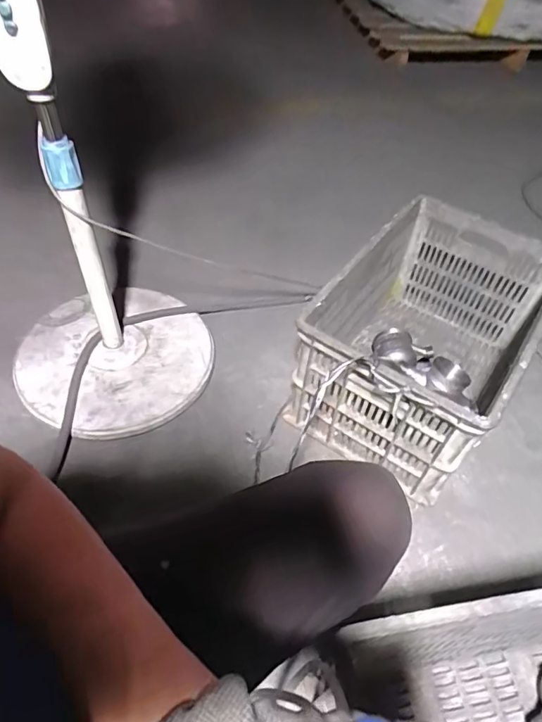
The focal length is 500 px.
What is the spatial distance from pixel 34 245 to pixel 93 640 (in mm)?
1224

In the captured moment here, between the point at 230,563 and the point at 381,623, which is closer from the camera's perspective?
the point at 230,563

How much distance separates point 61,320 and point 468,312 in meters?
0.841

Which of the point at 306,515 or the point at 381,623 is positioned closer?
the point at 306,515

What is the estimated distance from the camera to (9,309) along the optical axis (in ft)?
4.407

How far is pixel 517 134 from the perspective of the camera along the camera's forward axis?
1681 mm

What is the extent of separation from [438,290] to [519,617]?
696 millimetres

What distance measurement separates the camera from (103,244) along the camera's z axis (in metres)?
1.219

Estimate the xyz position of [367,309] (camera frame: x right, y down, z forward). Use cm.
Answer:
(19.8, -10.6, 103.5)

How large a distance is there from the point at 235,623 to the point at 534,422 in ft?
2.644

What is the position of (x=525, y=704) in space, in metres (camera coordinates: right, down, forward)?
(0.345, 0.465, 0.666)

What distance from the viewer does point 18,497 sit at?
27.0cm

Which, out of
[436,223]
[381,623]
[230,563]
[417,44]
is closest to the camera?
[230,563]

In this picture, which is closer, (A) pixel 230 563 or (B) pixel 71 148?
(A) pixel 230 563

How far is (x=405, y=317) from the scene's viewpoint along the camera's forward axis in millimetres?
1111

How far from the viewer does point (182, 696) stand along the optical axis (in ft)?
0.717

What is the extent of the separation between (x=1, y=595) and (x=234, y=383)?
773 mm

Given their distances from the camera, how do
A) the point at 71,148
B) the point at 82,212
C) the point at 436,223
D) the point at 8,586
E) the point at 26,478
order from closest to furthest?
1. the point at 8,586
2. the point at 26,478
3. the point at 71,148
4. the point at 82,212
5. the point at 436,223

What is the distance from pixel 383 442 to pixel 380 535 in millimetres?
417

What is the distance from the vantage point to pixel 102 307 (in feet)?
3.048

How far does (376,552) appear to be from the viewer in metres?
0.399

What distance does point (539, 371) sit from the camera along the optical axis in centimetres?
101.8

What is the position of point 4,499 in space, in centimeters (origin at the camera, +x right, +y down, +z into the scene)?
(-14.1, 7.3, 26.2)
